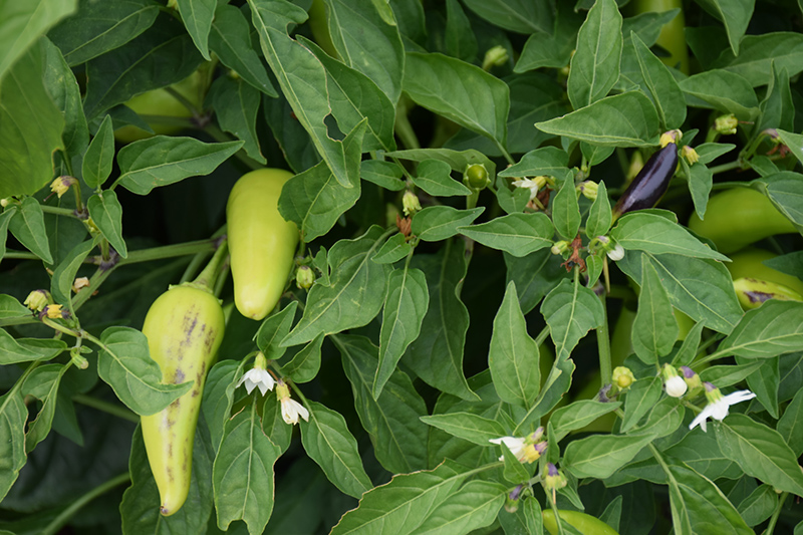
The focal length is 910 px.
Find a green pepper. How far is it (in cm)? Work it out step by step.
Location: (179, 363)
Opposite edges: (165, 514), (189, 283)
Size in pixels = sqrt((189 - 165)^2 + (514 - 283)^2) = 232 px
True size: about 9.0 cm
Distance = focal length * true size / size in pixels = 910 * 9.0 / 232 = 35.3 cm
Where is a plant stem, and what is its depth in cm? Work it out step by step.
Location: (604, 346)
Opposite edges: (602, 294), (605, 383)
Size in pixels = sqrt((605 - 602)^2 + (383 - 294)^2) = 89 px
True size: about 3.5 cm
Distance = focal length * true size / size in pixels = 910 * 3.5 / 89 = 35.8 cm
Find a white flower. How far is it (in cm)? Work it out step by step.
Location: (719, 405)
Opposite edges: (689, 425), (749, 390)
Size in pixels = sqrt((749 - 689)^2 + (425 - 390)^2) = 69 px
True size: about 2.4 cm
Distance = focal length * true size / size in pixels = 910 * 2.4 / 69 = 31.7 cm
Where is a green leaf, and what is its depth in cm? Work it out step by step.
Location: (442, 324)
Opposite edges: (442, 390), (446, 242)
Size in pixels = sqrt((446 - 442)^2 + (390 - 242)^2) = 148 px
True size: about 6.1 cm
Distance = focal length * true size / size in pixels = 910 * 6.1 / 148 = 37.5 cm
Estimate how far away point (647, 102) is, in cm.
33.8
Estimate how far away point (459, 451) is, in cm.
37.0
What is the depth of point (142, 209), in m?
0.547
